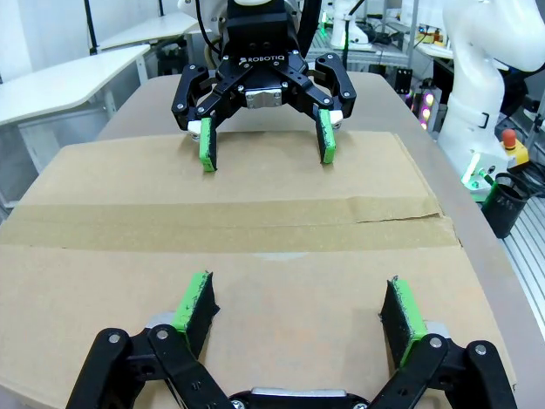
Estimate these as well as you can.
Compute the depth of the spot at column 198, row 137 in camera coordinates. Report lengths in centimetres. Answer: approx. 24.2 cm
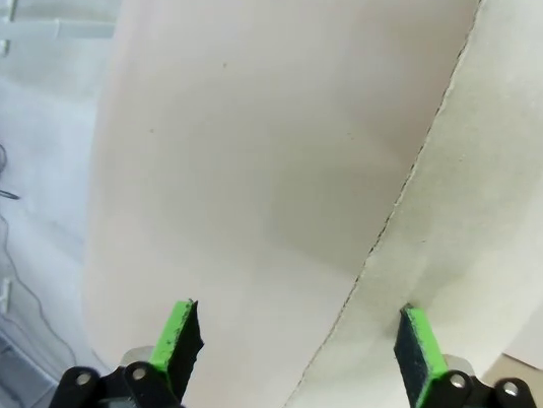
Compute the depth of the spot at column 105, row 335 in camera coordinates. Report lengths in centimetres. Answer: approx. 46.5 cm
